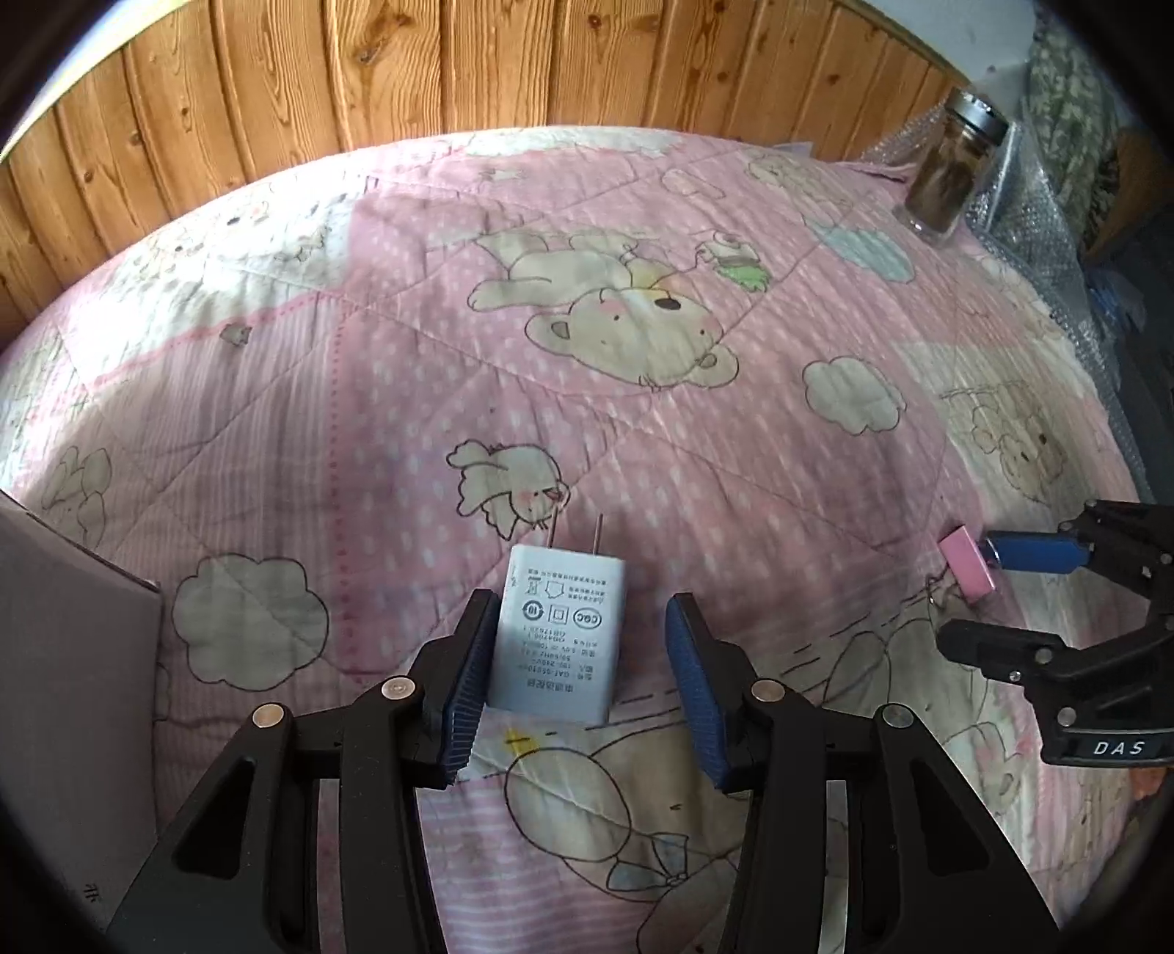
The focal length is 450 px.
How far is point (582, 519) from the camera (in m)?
0.139
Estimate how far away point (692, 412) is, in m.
0.163
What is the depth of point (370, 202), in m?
0.220
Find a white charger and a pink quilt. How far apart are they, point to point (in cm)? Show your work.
White charger: pixel (562, 633), depth ≈ 11.0 cm
Pink quilt: pixel (441, 382), depth ≈ 15.8 cm
Offset in the image plane ≈ 8.8 cm
Depth offset = 15.8 − 11.0 = 4.8 cm
Total distance = √(offset in the image plane² + depth offset²) = √(8.8² + 4.8²) = 10.0 cm
